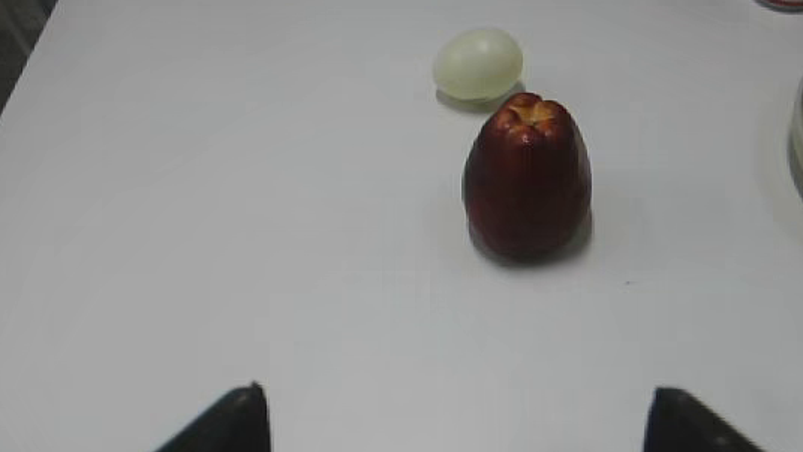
the dark maroon apple span across ... 7cm
camera range to the dark maroon apple ... 37cm
